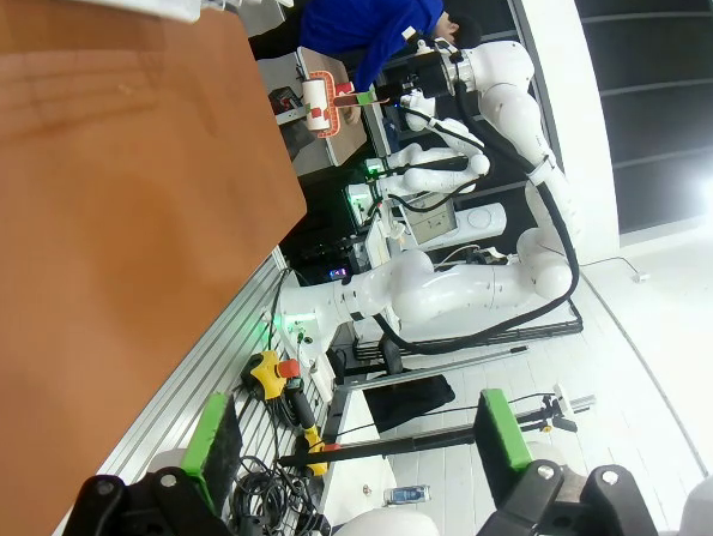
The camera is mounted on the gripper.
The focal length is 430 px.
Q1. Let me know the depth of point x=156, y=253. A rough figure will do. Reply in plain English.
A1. In this image, the depth of point x=156, y=253 is roughly 57 cm.

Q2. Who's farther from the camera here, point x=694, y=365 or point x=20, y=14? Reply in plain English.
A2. Of point x=694, y=365 and point x=20, y=14, the one farther from the camera is point x=694, y=365.

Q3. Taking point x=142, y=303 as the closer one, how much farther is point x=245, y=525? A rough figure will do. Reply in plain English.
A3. Behind point x=142, y=303, at a greater camera distance, sits point x=245, y=525, by 12 cm.

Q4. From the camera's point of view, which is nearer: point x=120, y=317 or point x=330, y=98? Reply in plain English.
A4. Comparing point x=120, y=317 and point x=330, y=98, the smaller distance from the camera belongs to point x=120, y=317.

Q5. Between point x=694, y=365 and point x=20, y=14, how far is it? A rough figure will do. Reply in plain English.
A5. The straight-line distance between point x=20, y=14 and point x=694, y=365 is 309 cm.

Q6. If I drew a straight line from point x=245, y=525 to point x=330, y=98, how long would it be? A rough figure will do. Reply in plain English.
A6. The segment joining point x=245, y=525 and point x=330, y=98 has a length of 82 cm.

